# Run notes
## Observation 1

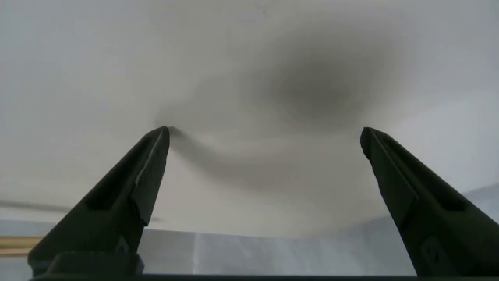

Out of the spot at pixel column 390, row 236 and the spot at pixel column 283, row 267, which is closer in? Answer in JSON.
{"answer": "spot at pixel column 390, row 236"}
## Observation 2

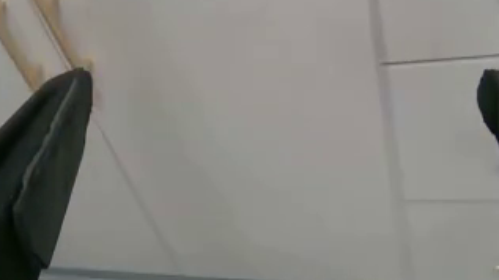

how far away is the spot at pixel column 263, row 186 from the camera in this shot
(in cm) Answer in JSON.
{"answer_cm": 73.8}
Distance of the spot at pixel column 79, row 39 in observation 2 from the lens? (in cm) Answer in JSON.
{"answer_cm": 62.2}
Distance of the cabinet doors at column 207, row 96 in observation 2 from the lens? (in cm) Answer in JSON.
{"answer_cm": 64.1}
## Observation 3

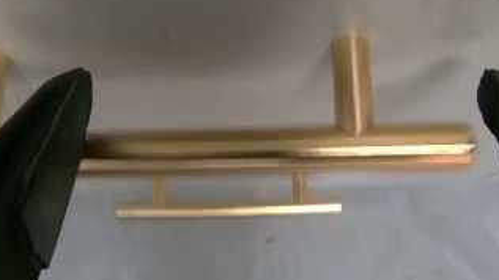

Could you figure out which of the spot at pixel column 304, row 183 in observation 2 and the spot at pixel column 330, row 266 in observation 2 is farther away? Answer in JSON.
{"answer": "spot at pixel column 330, row 266 in observation 2"}
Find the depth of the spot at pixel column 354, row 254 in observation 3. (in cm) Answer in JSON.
{"answer_cm": 50.1}
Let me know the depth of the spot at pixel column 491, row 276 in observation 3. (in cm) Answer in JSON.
{"answer_cm": 48.8}
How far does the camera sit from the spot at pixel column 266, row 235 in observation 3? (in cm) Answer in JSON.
{"answer_cm": 51.1}
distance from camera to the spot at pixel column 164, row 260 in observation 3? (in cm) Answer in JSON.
{"answer_cm": 51.4}
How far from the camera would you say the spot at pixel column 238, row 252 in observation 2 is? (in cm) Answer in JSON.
{"answer_cm": 87.4}
